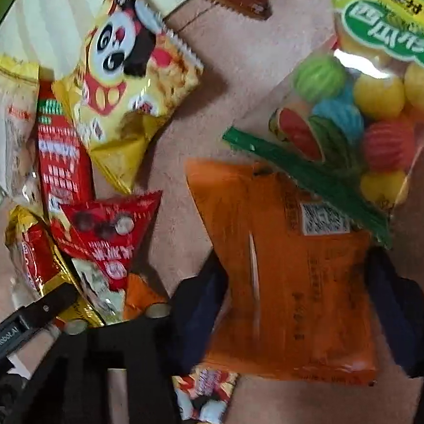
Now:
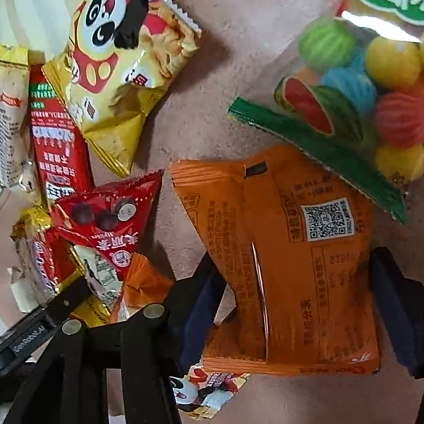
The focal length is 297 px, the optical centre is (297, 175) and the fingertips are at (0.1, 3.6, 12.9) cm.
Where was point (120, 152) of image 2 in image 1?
[123, 172]
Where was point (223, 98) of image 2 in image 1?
[221, 127]
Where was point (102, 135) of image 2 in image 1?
[107, 155]
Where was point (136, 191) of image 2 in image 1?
[135, 207]
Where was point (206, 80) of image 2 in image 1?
[206, 109]
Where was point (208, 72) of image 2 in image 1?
[208, 103]
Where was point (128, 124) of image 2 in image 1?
[132, 146]
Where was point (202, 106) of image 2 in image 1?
[201, 133]
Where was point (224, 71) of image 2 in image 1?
[223, 102]
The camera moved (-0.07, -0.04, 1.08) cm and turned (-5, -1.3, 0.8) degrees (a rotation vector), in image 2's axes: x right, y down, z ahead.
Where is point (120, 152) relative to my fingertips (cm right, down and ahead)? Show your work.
In image 1: (123, 172)
Lens distortion: too large to triangulate
Depth ≈ 13.2 cm
Right of the camera ≈ -9.1 cm
Down from the camera ≈ -1.2 cm
From the fingertips = (right, down, depth) - fingertips = (-9.1, -1.2, 13.2) - (0.1, 3.6, 12.9) = (-9.2, -4.8, 0.3) cm
Would closing now pinch that exact spot? no
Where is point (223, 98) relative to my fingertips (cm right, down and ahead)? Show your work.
In image 1: (221, 127)
Lens distortion: small
Corrected for the turn = (221, 127) rotated by (5, 1.3, -0.8) degrees = (226, 101)
Parallax in x = 226 - 223 = 3 px, too small to triangulate
Depth ≈ 11.8 cm
Right of the camera ≈ -3.1 cm
Down from the camera ≈ -3.2 cm
From the fingertips = (right, down, depth) - fingertips = (-3.1, -3.2, 11.8) - (0.1, 3.6, 12.9) = (-3.2, -6.8, -1.1) cm
Would closing now pinch that exact spot? no
